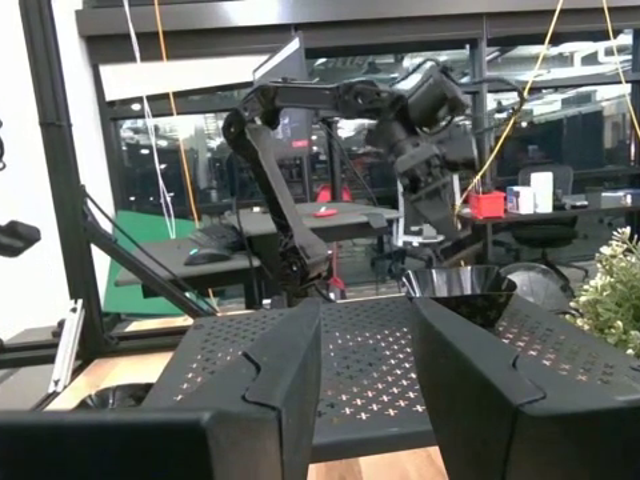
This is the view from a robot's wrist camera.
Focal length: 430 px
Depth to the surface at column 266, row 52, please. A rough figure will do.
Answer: About 11 feet from the camera.
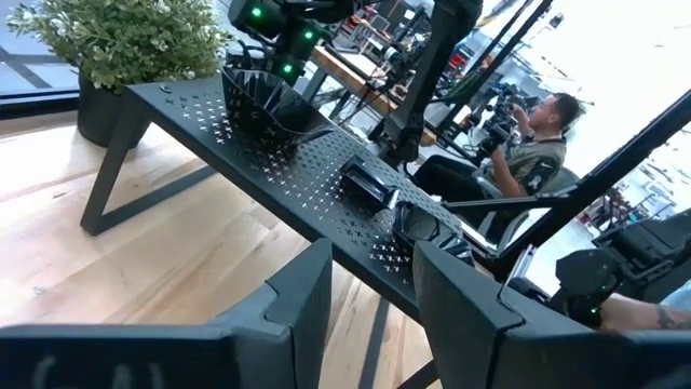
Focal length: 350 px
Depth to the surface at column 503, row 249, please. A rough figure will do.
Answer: About 3 feet from the camera.
